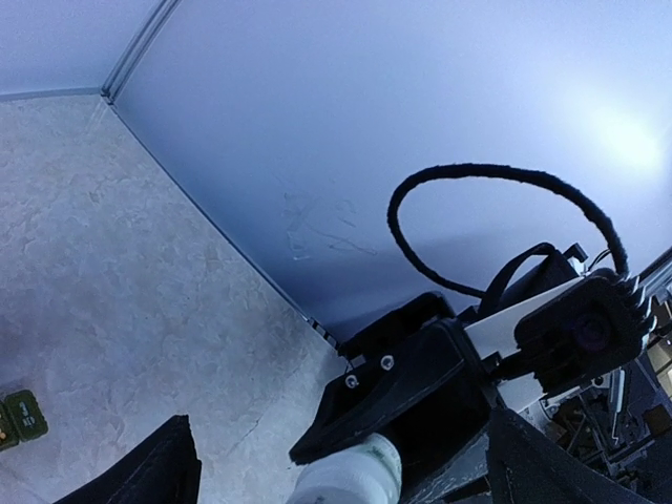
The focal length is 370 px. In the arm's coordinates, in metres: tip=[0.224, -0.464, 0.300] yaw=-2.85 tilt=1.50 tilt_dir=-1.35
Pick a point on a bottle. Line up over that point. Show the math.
Bottle: at (360, 475)
Where the gripper would land: (321, 446)
Offset right in the picture ≈ 0.002 m
Offset up in the picture ≈ -0.013 m
Picture right, in the arm's axes = (cos(yaw), sin(yaw)) = (cos(-2.85), sin(-2.85)) = (-0.958, -0.287)
Picture up, in the arm's axes = (-sin(yaw), cos(yaw)) = (0.287, -0.958)
Move = offset right × picture right + offset up × picture up = 0.002 × (-0.958, -0.287) + (-0.013) × (0.287, -0.958) = (-0.006, 0.012) m
New position = tip + move = (0.224, -0.464) + (-0.006, 0.012) = (0.218, -0.452) m
Distance to move = √((-0.006)² + 0.012²) = 0.013 m
Lined up before the move (within 0.02 m)? 0.013 < 0.02, so yes
